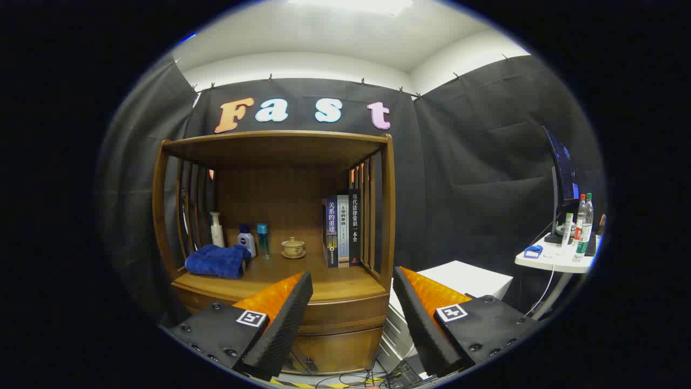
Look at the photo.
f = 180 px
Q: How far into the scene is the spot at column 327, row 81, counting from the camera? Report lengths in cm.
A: 114.7 cm
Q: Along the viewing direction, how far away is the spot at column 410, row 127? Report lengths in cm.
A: 132.1 cm
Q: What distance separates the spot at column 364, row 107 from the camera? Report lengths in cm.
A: 121.4 cm
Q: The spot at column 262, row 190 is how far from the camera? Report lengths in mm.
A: 620 mm
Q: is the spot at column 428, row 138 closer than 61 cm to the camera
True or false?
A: false
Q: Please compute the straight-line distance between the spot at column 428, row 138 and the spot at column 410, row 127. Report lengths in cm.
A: 18.8 cm
